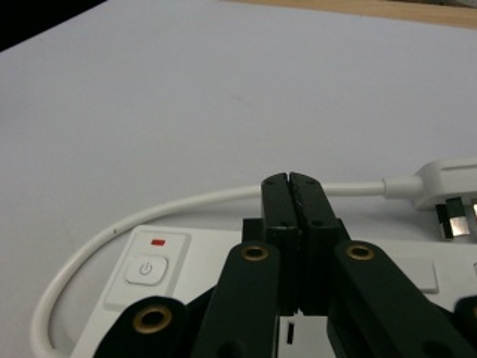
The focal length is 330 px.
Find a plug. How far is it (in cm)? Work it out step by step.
Position in the image: (455, 184)
Edge pixels: (447, 161), (454, 236)
Size in the image = sqrt((454 - 447)^2 + (236 - 161)^2) = 75 px
Actual size: about 3.4 cm
Distance = focal length * actual size / size in the image = 330 * 3.4 / 75 = 15.0 cm
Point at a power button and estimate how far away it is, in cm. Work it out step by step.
Position in the image: (148, 266)
Edge pixels: (127, 268), (165, 272)
Size in the image = sqrt((165 - 127)^2 + (272 - 268)^2) = 38 px
Actual size: about 1.7 cm
Distance = focal length * actual size / size in the image = 330 * 1.7 / 38 = 14.8 cm
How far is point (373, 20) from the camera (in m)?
0.33
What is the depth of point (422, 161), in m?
0.19
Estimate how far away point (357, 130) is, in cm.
21.9
